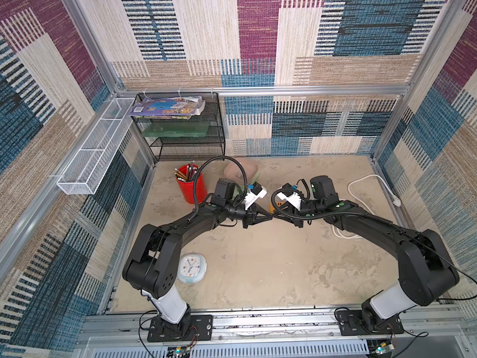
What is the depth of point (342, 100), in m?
1.026
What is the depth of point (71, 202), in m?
0.725
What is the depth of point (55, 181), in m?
0.634
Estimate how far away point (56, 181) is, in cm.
63.3
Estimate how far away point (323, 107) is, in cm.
105.9
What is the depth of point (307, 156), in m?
1.262
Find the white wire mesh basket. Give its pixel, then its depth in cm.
(80, 177), 70.6 cm
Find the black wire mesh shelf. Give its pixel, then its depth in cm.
(201, 136), 95.1 cm
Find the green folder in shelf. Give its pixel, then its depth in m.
(155, 129), 1.008 m
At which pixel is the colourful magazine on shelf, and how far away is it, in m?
(183, 107), 0.830 m
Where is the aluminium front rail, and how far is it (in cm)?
(103, 335), 74.0 cm
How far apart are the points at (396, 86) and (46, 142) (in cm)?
122.5
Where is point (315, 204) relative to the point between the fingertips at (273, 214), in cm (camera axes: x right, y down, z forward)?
13.2, -4.1, -6.9
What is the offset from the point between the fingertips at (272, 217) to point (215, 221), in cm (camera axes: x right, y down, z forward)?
-17.4, -1.0, -14.1
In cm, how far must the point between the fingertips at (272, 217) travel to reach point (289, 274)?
23.0
